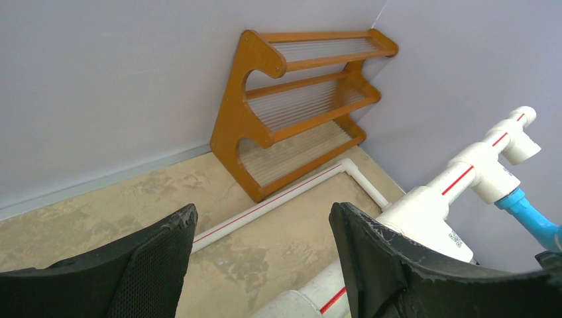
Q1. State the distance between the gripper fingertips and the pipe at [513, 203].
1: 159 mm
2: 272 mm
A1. 2: 272 mm

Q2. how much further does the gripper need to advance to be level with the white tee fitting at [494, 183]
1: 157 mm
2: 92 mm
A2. 2: 92 mm

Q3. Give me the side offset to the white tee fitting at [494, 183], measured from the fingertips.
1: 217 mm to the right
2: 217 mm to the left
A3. 1: 217 mm to the right

